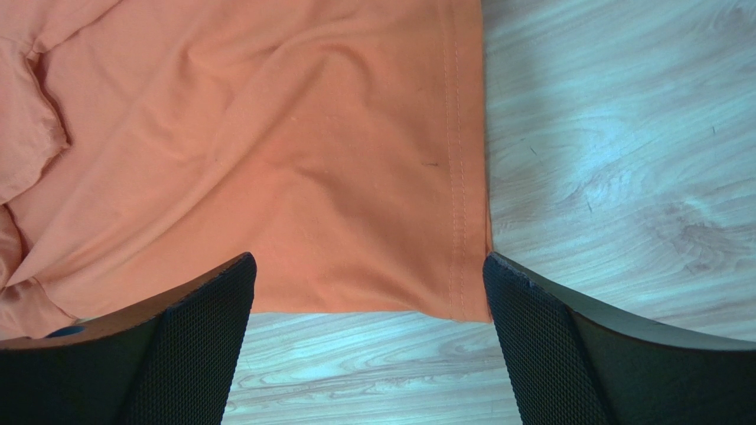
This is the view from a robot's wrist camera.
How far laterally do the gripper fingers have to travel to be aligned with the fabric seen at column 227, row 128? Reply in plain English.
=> 9.6 centimeters left or so.
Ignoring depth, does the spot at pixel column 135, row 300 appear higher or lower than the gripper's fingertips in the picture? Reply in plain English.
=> In the picture, the spot at pixel column 135, row 300 appears lower than the gripper's fingertips.
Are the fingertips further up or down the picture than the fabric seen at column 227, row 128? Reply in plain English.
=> In the picture, the fingertips appear further down.
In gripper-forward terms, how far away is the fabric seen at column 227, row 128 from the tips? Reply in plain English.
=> Still 11.9 centimeters.
